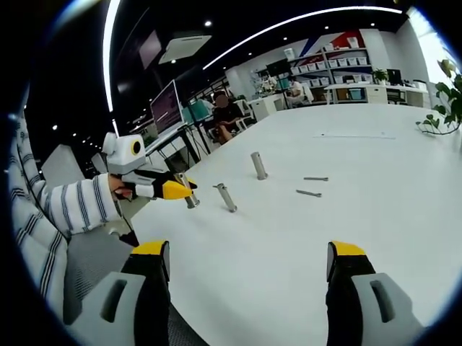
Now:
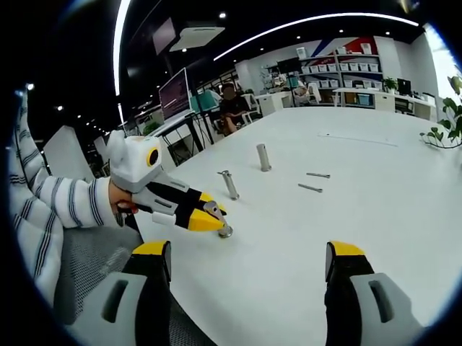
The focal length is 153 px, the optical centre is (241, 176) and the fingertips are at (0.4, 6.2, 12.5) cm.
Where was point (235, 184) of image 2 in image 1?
[232, 197]
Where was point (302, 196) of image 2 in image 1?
[300, 202]
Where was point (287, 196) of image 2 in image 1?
[285, 203]
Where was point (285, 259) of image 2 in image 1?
[286, 269]
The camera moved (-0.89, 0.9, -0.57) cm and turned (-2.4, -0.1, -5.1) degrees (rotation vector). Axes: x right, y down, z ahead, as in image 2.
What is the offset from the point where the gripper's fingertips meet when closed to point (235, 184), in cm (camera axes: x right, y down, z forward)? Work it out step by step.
In image 1: (232, 197)
Lens distortion: small
Without the rotation = (232, 197) rotated by (2.4, 0.1, 5.1) degrees = (231, 190)
Parallax in y = 190 - 184 = 6 px, too small to triangulate
Depth by eye ≈ 35.4 cm
Right of the camera ≈ -1.2 cm
Down from the camera ≈ 2.0 cm
From the fingertips = (right, down, depth) - fingertips = (-1.2, 2.0, 35.4) - (0.4, 6.2, 12.5) = (-1.6, -4.2, 22.9) cm
If I closed now, would that point be between the fingertips? no
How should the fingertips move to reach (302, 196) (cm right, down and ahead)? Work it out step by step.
In image 1: (300, 202)
Lens distortion: small
Without the rotation = (300, 202) rotated by (2.4, 0.1, 5.1) degrees = (298, 201)
Parallax in y = 201 - 196 = 5 px, too small to triangulate
Depth by eye ≈ 25.7 cm
Right of the camera ≈ 11.0 cm
Down from the camera ≈ 3.6 cm
From the fingertips = (right, down, depth) - fingertips = (11.0, 3.6, 25.7) - (0.4, 6.2, 12.5) = (10.6, -2.6, 13.2) cm
If I closed now, would that point be between the fingertips? no
